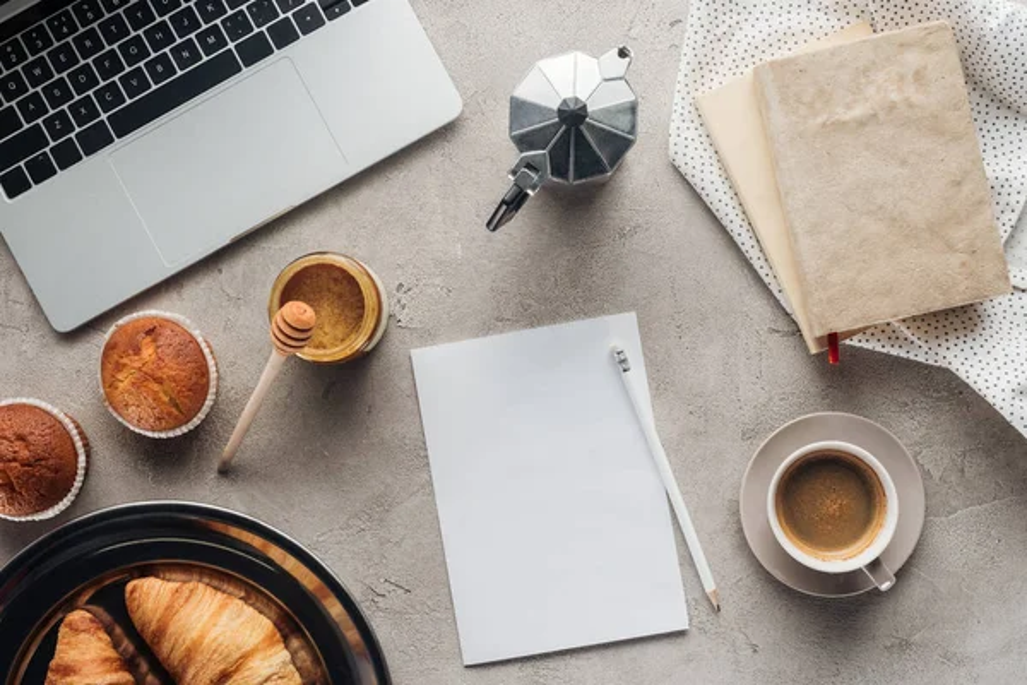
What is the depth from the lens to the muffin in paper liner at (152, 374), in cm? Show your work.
Edge pixels: (158, 311), (158, 439)
True span across the view ≈ 10.6 cm
Span in the image = 439 - 311 = 128 px
Focal length ≈ 1110 px
Depth = focal length · true span / span in the image = 1110 · 10.6 / 128 = 91.9 cm
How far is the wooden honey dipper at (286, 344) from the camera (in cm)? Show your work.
Edge pixels: (289, 301), (225, 471)
True span across the view ≈ 13.6 cm
Span in the image = √((289 - 225)² + (471 - 301)²) = 182 px
Depth = focal length · true span / span in the image = 1110 · 13.6 / 182 = 82.9 cm
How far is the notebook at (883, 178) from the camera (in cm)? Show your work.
Edge pixels: (850, 43), (913, 316)
True span across the view ≈ 23.0 cm
Span in the image = √((913 - 850)² + (316 - 43)²) = 280 px
Depth = focal length · true span / span in the image = 1110 · 23.0 / 280 = 91.2 cm
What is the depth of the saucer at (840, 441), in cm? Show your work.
Edge pixels: (738, 504), (925, 504)
True span across the view ≈ 16.0 cm
Span in the image = 925 - 738 = 187 px
Depth = focal length · true span / span in the image = 1110 · 16.0 / 187 = 95.0 cm
